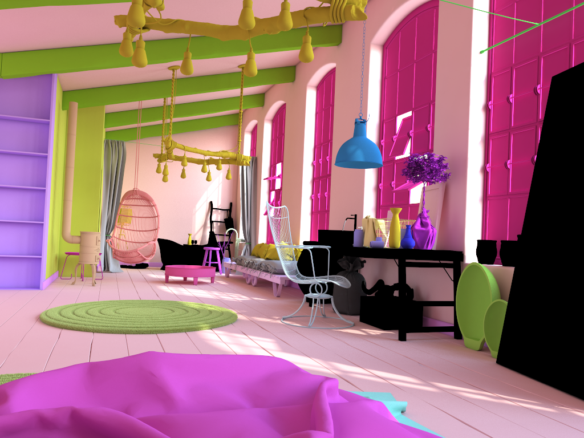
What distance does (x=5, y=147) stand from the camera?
23.0 ft

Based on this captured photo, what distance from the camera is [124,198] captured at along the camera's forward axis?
910 centimetres

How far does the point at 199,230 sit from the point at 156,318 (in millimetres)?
8486

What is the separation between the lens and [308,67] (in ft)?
29.2

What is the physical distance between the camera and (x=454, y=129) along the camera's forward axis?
16.4ft

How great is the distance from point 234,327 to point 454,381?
2.21 m

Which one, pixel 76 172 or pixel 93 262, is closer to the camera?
pixel 93 262

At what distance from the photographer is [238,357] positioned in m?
1.67

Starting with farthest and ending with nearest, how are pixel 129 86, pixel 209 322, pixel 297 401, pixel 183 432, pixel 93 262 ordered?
pixel 129 86
pixel 93 262
pixel 209 322
pixel 297 401
pixel 183 432

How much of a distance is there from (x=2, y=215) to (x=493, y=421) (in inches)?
267

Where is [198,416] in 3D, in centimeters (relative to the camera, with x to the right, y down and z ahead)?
(-23, 47, 123)

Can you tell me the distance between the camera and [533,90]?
430 cm

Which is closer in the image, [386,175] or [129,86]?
[386,175]

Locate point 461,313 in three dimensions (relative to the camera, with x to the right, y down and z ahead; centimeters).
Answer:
(149, 78, 445)

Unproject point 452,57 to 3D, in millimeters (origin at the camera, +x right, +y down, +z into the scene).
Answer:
(1611, -1675, 5075)

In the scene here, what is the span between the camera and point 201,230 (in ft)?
43.0

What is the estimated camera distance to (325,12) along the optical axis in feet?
10.8

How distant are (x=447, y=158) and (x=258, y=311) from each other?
270 cm

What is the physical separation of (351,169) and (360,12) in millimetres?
3939

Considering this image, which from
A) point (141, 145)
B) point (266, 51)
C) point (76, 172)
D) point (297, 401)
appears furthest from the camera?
point (141, 145)

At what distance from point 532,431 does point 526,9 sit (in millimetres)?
3679

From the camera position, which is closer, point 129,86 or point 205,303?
point 205,303

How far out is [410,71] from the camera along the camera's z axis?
619 cm
